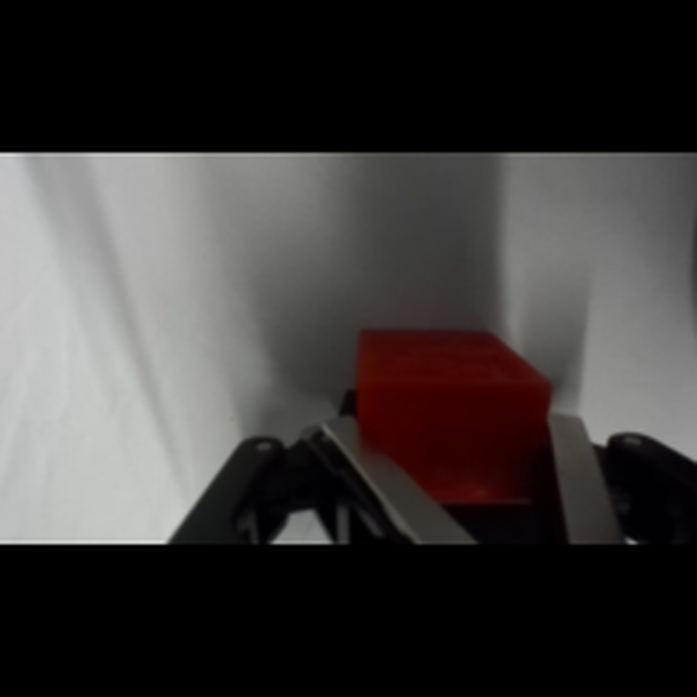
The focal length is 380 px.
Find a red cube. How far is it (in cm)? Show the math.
Location: (462, 415)
Opposite edges: (359, 418), (546, 418)
Size in pixels = 546 - 359 = 187 px
Real size ≈ 5.0 cm
Depth = focal length × real size / size in pixels = 380 × 5.0 / 187 = 10.2 cm
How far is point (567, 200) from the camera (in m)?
0.133
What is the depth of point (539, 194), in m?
0.132
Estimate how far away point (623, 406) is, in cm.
15.6
